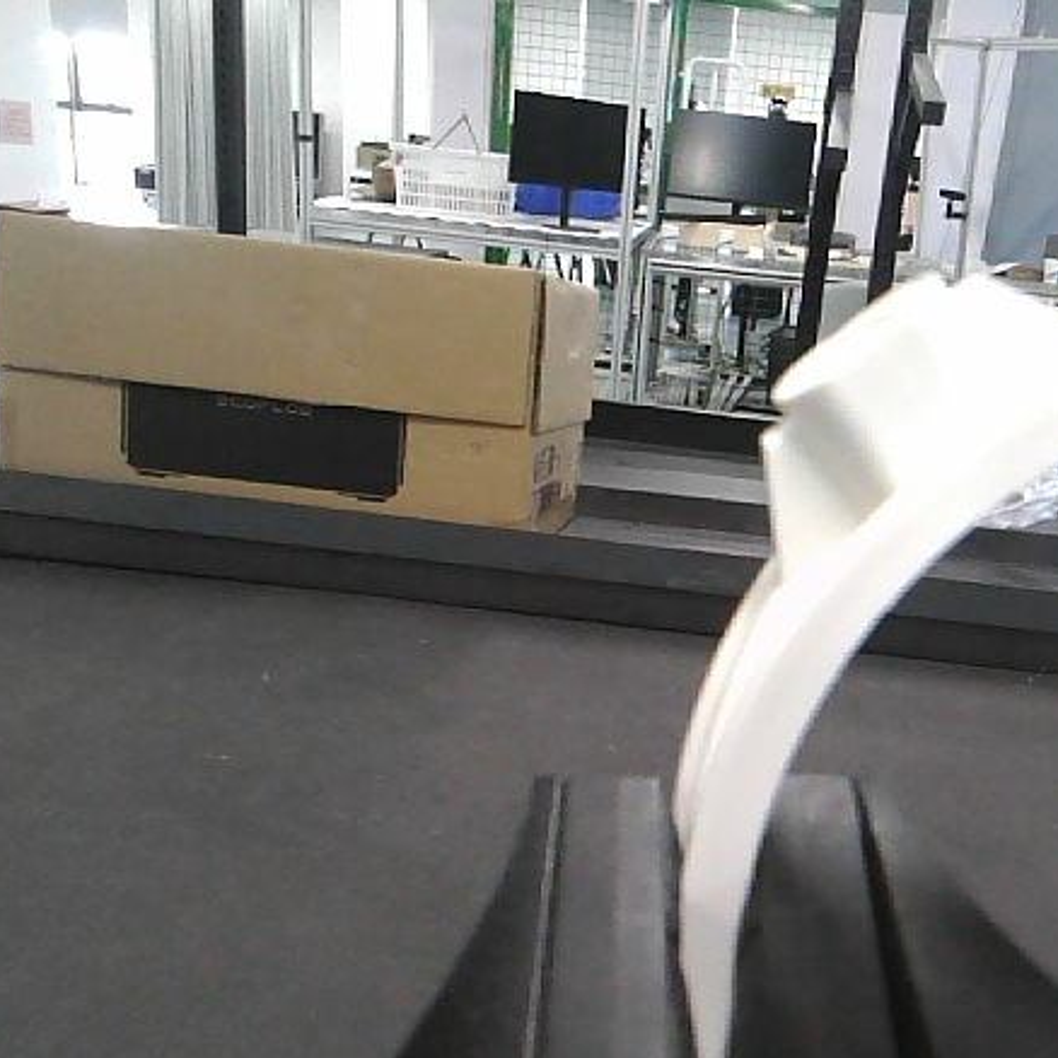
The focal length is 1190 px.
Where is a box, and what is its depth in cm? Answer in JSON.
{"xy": [271, 365], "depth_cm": 99.5}
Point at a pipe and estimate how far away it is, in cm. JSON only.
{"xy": [887, 448], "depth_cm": 9.8}
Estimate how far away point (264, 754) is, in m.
0.773
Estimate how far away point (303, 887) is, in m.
0.649
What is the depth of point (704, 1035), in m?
0.083
